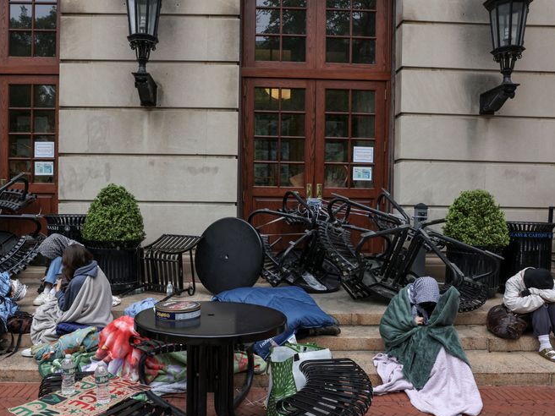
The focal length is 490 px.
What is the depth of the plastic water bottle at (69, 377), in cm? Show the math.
Edges: (69, 354), (67, 395)
True span: about 28.5 cm
Apparent span = sqrt((69 - 67)^2 + (395 - 354)^2) = 41 px
Distance = focal length * true span / apparent span = 490 * 28.5 / 41 = 340.6 cm
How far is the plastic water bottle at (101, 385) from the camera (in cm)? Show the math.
Edges: (100, 361), (103, 404)
True span: about 28.6 cm
Apparent span = sqrt((103 - 100)^2 + (404 - 361)^2) = 43 px
Distance = focal length * true span / apparent span = 490 * 28.6 / 43 = 325.9 cm
